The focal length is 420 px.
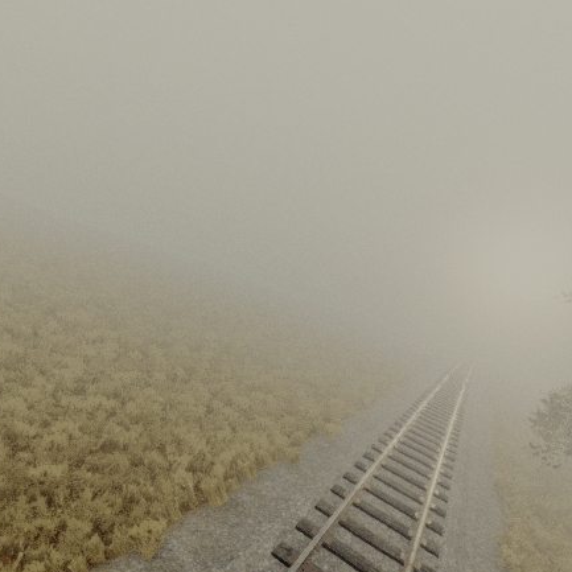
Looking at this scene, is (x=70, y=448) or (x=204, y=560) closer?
(x=204, y=560)

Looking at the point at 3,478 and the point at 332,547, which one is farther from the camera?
the point at 332,547

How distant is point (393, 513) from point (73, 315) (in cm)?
1298

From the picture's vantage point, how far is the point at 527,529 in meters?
13.1

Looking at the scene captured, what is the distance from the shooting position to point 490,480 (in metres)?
16.0

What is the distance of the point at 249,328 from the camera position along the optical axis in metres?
28.3

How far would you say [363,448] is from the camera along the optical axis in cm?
1361

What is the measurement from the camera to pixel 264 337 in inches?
1101

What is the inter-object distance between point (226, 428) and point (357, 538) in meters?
4.65

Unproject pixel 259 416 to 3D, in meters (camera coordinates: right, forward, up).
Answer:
(-0.93, 14.19, -4.47)

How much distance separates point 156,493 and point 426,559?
18.4 ft

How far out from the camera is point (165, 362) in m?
15.0

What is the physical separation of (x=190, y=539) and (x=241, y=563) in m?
0.92

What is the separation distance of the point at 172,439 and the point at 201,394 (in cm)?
323

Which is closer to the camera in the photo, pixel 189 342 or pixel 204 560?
pixel 204 560

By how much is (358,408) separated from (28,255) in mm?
20394

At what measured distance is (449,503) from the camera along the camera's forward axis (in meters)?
11.9

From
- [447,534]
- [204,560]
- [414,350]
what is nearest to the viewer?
[204,560]

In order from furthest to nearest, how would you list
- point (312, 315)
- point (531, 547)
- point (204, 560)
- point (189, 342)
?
point (312, 315) > point (189, 342) > point (531, 547) > point (204, 560)

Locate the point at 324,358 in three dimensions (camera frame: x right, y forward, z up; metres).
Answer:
(2.45, 28.16, -4.90)

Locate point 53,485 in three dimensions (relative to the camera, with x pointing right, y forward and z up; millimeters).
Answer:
(-4119, 7110, -3544)

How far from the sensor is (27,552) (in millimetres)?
5593
